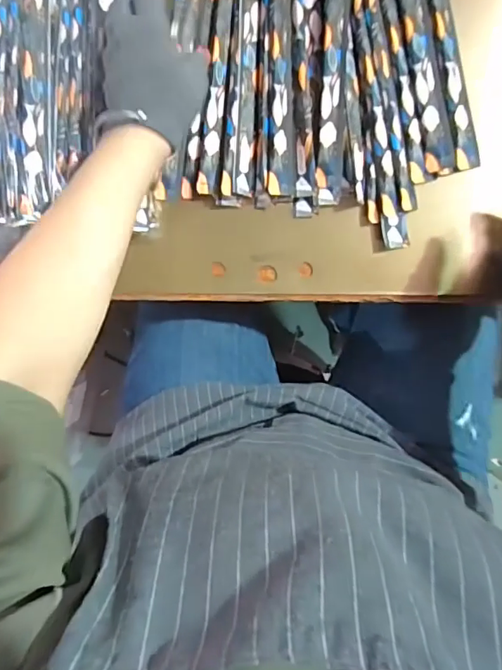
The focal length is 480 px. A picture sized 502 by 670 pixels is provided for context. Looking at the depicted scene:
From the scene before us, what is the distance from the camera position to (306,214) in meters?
0.441

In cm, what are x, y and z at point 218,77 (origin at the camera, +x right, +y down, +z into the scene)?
(-3.0, -23.5, 42.3)

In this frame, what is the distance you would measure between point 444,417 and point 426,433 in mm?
22

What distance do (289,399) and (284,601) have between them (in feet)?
0.918

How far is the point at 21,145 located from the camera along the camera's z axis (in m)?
0.382

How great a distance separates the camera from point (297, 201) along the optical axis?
0.440m

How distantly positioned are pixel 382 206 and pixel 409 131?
0.073m

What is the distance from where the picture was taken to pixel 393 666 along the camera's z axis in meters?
0.164

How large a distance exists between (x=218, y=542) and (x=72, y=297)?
0.166 m

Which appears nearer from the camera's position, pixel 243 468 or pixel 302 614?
pixel 302 614

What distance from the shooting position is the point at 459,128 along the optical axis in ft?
1.398

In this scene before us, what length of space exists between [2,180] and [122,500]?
0.912 ft

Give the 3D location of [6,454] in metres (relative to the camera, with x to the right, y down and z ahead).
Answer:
(-0.111, 0.054, 0.219)

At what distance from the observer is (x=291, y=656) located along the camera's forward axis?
0.167 meters

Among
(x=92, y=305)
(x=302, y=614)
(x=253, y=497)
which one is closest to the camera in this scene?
(x=302, y=614)

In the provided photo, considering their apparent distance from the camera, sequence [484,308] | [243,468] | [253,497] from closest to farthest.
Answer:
[253,497]
[243,468]
[484,308]

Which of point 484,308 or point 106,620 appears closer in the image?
point 106,620

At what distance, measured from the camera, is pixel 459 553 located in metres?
0.235

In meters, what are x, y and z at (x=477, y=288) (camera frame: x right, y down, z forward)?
(0.206, -0.044, 0.448)

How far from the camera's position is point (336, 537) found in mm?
210

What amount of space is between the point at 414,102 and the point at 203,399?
1.117ft

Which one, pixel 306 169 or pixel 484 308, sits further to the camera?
pixel 484 308

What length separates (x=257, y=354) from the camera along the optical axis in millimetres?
547
